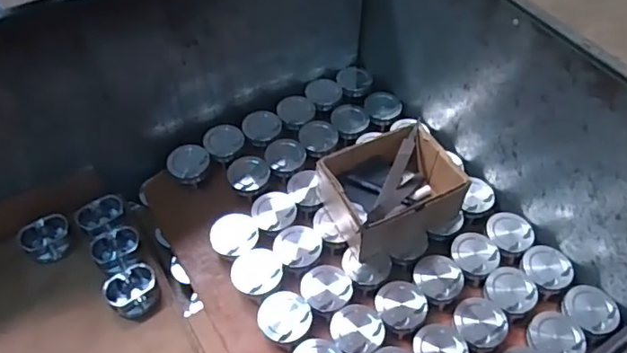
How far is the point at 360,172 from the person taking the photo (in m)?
0.887

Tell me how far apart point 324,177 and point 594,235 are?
405mm

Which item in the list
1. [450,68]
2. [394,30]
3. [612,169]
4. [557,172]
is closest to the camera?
[612,169]

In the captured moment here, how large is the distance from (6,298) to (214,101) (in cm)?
46.6

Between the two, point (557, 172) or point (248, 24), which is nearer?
point (557, 172)

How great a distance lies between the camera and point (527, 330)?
0.751m

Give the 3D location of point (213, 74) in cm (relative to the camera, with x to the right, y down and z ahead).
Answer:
(-17.5, -17.9, 90.1)

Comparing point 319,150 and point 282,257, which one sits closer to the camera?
point 282,257

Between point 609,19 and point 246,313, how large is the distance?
1.569m

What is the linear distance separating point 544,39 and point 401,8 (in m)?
0.293

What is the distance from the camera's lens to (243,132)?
0.970 meters

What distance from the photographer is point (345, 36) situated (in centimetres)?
100.4

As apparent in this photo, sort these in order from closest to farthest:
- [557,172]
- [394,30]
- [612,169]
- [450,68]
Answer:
[612,169] → [557,172] → [450,68] → [394,30]

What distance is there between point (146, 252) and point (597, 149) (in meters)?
0.701

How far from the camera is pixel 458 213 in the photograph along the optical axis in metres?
0.855

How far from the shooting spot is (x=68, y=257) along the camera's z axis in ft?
2.838

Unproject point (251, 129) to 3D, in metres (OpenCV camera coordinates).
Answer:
(-0.118, -0.089, 0.978)

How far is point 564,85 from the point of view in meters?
0.668

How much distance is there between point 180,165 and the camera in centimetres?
94.1

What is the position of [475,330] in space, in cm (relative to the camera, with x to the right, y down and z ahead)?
(23.3, 22.2, 73.7)

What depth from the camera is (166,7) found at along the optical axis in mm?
744

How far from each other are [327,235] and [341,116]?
26.5 centimetres

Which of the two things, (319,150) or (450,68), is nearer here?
(450,68)
